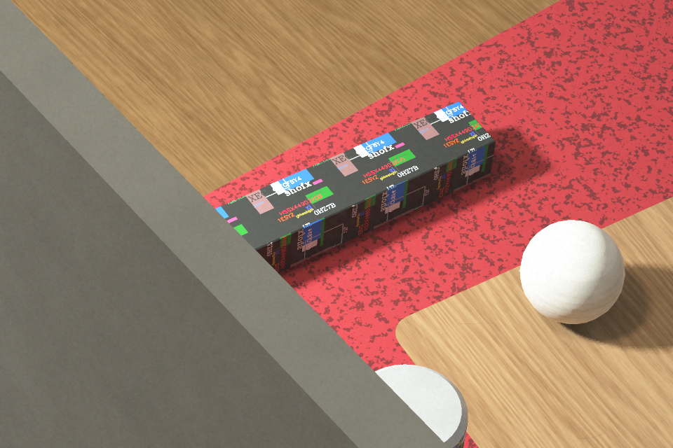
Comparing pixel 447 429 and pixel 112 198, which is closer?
pixel 112 198

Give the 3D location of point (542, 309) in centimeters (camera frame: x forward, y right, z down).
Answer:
(134.2, 13.1, 5.4)

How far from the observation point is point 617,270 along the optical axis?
4.374ft

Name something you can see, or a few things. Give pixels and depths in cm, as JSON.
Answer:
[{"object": "ball", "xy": [572, 271], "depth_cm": 132.1}]

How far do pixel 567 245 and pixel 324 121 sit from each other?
143.4 centimetres

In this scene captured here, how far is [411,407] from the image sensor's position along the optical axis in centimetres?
117.0

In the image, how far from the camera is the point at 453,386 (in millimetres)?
1184

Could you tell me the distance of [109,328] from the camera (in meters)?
0.692

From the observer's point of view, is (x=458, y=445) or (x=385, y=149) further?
(x=385, y=149)

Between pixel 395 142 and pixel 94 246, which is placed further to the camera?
pixel 395 142

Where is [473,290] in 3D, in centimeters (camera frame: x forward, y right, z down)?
(138.3, 9.0, 4.3)

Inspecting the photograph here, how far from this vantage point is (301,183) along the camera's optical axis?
138.8 cm

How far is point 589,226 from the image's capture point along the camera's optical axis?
1.341 metres

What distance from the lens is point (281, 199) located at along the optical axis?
137.8 centimetres

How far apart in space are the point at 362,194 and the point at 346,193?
11 millimetres

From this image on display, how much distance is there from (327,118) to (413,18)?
0.741 ft

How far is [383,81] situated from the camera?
279.7 centimetres

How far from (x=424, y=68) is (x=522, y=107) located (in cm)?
132.8
